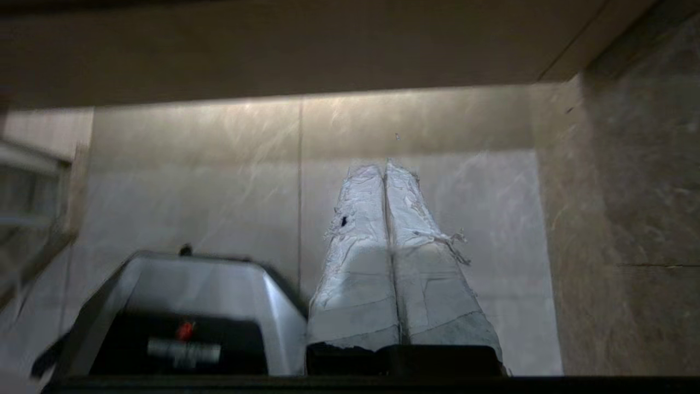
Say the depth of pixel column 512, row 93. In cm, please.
about 86.9 centimeters

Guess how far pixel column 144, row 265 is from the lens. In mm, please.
about 584 millimeters

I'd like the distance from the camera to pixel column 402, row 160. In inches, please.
about 33.9 inches

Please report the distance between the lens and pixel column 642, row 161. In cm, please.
about 49.1 centimeters

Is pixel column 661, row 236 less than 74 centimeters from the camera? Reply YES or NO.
YES

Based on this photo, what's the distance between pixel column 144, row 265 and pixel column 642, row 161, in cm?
about 78.8 centimeters

